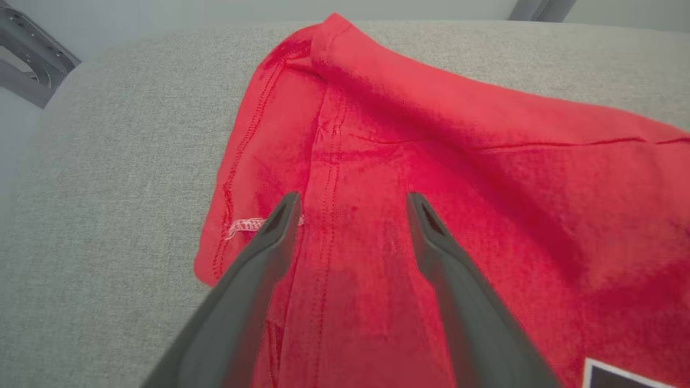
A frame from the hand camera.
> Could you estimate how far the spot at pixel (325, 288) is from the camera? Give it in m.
0.133 meters
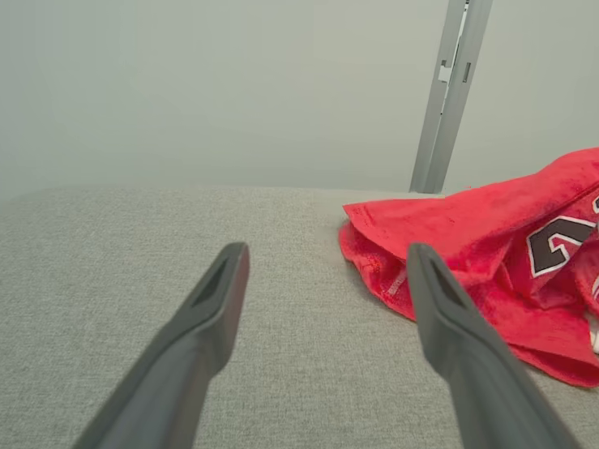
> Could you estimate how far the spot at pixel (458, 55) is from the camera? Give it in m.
0.712 meters
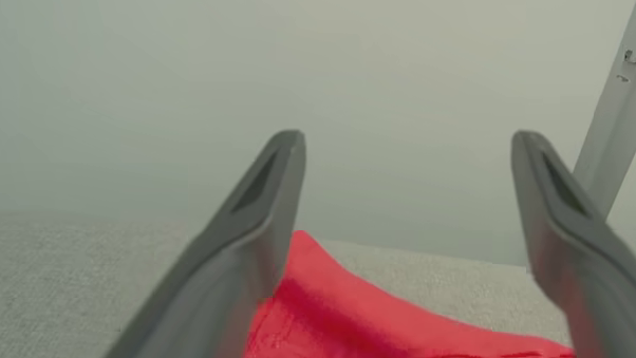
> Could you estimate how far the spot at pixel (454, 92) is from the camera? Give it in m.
0.614 meters
